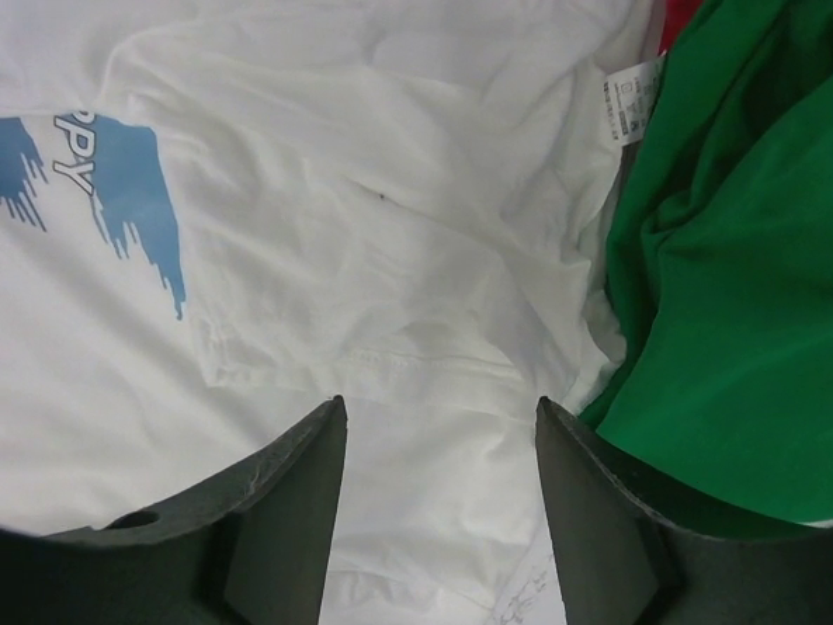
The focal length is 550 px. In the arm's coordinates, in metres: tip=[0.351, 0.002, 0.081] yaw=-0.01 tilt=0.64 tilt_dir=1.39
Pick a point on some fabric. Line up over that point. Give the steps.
Fabric: pixel (753, 239)
Where the gripper would land: (419, 350)
Offset right in the picture ≈ 0.106 m
Offset up in the picture ≈ 0.044 m
Picture right, in the arm's axes = (cos(yaw), sin(yaw)) = (cos(-0.01), sin(-0.01)) = (1.000, -0.010)
Picture up, in the arm's axes = (-sin(yaw), cos(yaw)) = (0.010, 1.000)
Move = offset right · picture right + offset up · picture up = 0.106 · (1.000, -0.010) + 0.044 · (0.010, 1.000) = (0.106, 0.043) m
Target = tip + move = (0.351, 0.002) + (0.106, 0.043) = (0.457, 0.045) m
Distance to move = √(0.106² + 0.043²) = 0.114 m
Lined up to begin with (within 0.02 m)? 0.114 ≥ 0.02, so no
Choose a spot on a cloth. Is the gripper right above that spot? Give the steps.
Cloth: pixel (388, 172)
Where the gripper would land: (419, 350)
Offset right in the picture ≈ -0.010 m
Offset up in the picture ≈ 0.067 m
Picture right, in the arm's axes = (cos(yaw), sin(yaw)) = (cos(-0.01), sin(-0.01)) = (1.000, -0.010)
Picture up, in the arm's axes = (-sin(yaw), cos(yaw)) = (0.010, 1.000)
Move = offset right · picture right + offset up · picture up = -0.010 · (1.000, -0.010) + 0.067 · (0.010, 1.000) = (-0.009, 0.067) m
Target = tip + move = (0.351, 0.002) + (-0.009, 0.067) = (0.342, 0.069) m
Distance to move = √((-0.009)² + 0.067²) = 0.068 m
Lined up (within 0.02 m)? 0.068 ≥ 0.02, so no
